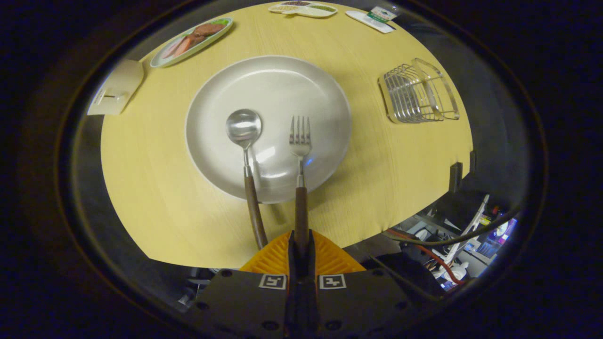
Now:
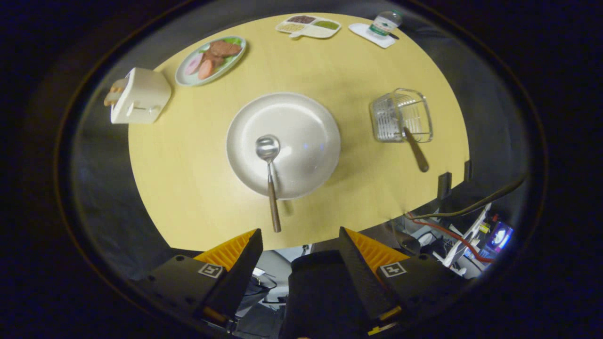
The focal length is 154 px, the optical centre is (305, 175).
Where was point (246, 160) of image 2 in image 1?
[214, 147]
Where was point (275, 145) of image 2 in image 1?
[255, 122]
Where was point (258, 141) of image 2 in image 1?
[231, 117]
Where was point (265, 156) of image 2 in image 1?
[241, 138]
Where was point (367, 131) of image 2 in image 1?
[377, 111]
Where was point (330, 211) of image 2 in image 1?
[335, 216]
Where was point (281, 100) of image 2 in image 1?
[267, 65]
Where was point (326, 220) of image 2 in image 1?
[330, 227]
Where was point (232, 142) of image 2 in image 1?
[195, 122]
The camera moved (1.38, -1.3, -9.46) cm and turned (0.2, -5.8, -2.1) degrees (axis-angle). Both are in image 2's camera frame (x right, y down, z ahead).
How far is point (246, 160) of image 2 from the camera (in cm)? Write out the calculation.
Same point in image 1: (214, 147)
Lens distortion: too large to triangulate
Depth by eye ≈ 28.2 cm
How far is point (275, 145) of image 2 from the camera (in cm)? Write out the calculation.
Same point in image 1: (255, 122)
Lens distortion: too large to triangulate
Depth by eye ≈ 27.7 cm
